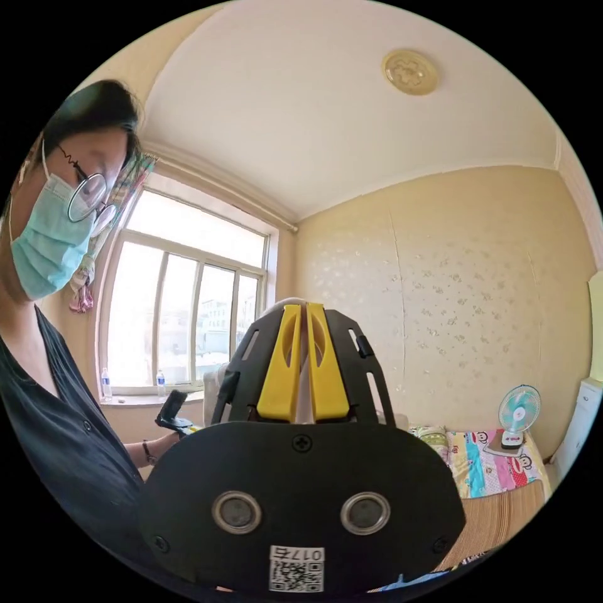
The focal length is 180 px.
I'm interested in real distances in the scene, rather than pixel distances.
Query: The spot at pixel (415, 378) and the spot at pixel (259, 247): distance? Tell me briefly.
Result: About 2.45 metres.
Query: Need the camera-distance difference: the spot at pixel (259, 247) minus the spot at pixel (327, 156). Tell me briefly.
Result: It's 0.93 metres farther away.
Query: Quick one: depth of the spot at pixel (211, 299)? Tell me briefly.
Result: Its depth is about 1.79 metres.
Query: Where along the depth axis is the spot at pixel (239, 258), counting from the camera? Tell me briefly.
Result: Roughly 2.09 metres.
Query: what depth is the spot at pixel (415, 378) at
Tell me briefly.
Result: The depth is 1.32 metres.
